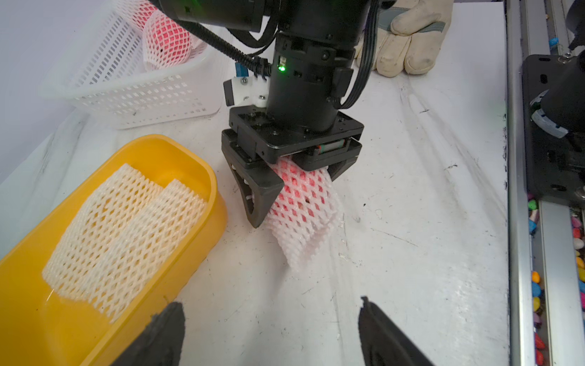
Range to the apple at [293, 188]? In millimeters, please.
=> 190 mm
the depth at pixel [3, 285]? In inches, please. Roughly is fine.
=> 9 in
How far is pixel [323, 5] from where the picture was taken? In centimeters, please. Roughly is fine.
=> 13 cm
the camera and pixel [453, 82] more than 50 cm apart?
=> no
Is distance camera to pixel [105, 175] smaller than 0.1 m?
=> no
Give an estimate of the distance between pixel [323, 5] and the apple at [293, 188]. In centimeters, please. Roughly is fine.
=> 11 cm
